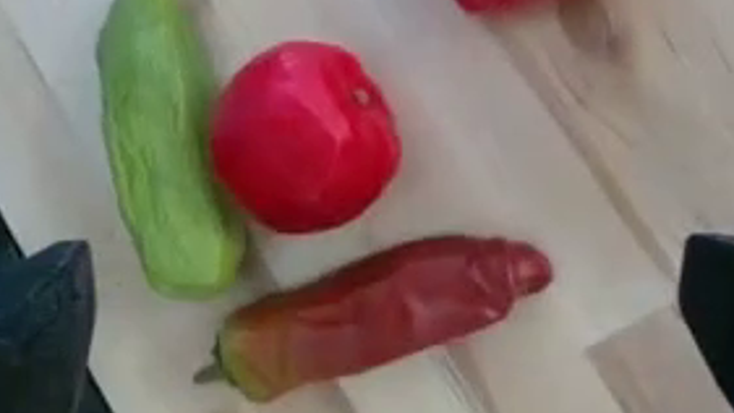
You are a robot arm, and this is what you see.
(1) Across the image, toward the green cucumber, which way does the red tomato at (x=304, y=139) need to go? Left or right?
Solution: Left
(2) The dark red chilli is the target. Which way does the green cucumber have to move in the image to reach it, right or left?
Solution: Right
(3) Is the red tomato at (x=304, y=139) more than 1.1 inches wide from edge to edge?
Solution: Yes
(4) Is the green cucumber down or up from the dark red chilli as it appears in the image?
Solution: Up
